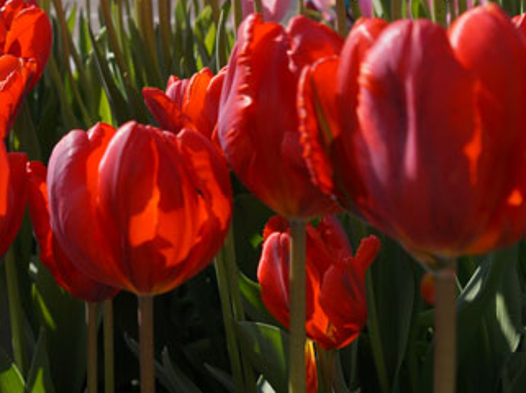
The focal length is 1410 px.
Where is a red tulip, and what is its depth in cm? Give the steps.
Location: (272, 113)
Opposite edges: (271, 23), (274, 210)
Size in the image = sqrt((274 - 271)^2 + (210 - 23)^2) = 187 px
Physical size: about 7.6 cm
Depth = focal length * physical size / size in the image = 1410 * 7.6 / 187 = 57.3 cm
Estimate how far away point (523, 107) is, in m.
0.516
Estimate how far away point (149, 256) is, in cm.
58.6
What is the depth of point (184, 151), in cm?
58.7
